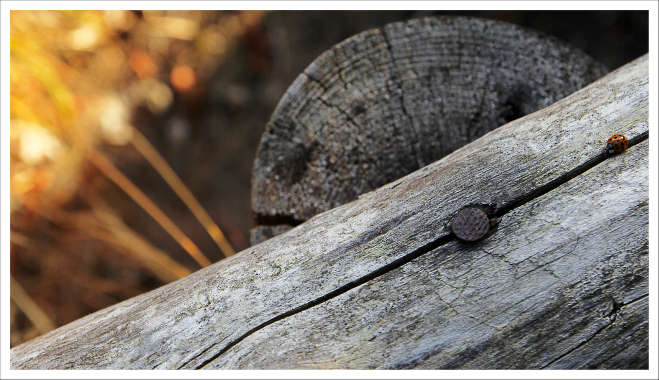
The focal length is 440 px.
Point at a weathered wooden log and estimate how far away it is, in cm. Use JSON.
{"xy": [421, 268], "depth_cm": 12.6}
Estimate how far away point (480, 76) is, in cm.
17.2
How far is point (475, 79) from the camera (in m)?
0.173
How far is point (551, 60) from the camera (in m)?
0.172
